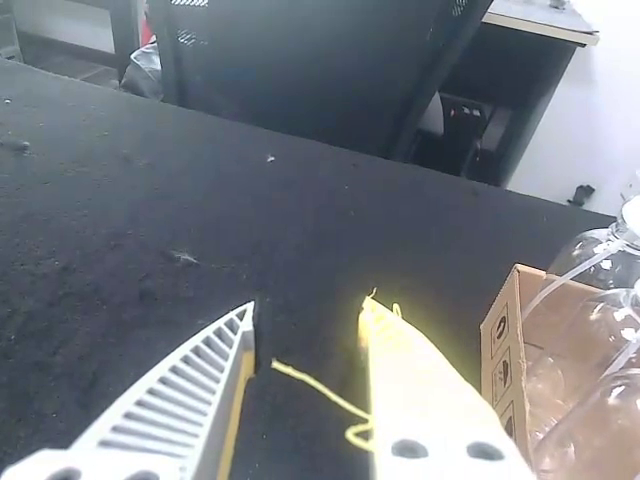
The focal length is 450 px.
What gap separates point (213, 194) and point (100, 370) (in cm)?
17.1

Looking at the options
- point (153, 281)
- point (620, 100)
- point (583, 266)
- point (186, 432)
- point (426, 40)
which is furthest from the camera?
point (620, 100)

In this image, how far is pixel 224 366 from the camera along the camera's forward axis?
0.323 feet

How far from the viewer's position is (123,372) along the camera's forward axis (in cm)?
22.9

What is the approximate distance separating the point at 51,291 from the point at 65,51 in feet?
7.261

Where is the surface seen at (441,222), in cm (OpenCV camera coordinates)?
(11.0, -1.0, 37.8)

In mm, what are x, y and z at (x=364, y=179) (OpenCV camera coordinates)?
(51, -51, 415)

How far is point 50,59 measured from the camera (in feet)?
6.650

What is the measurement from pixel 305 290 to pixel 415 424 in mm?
209

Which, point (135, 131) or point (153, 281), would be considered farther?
point (135, 131)

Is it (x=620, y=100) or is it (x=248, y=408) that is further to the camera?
(x=620, y=100)

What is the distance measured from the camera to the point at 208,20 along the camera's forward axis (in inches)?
25.79

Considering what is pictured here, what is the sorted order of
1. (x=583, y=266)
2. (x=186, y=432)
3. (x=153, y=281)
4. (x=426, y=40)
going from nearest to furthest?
(x=186, y=432) → (x=583, y=266) → (x=153, y=281) → (x=426, y=40)

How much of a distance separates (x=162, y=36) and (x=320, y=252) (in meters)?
0.547

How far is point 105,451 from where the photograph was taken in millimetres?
73

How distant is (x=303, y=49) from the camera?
0.637 m

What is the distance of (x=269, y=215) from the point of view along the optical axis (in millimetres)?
352

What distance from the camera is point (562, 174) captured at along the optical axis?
1.574 metres

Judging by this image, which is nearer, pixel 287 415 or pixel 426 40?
pixel 287 415

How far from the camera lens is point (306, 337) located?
0.263 metres

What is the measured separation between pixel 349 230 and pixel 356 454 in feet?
0.572

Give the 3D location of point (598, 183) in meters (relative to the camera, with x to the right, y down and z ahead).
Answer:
(0.965, -0.171, 1.525)

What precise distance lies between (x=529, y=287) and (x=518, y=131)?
4.672ft
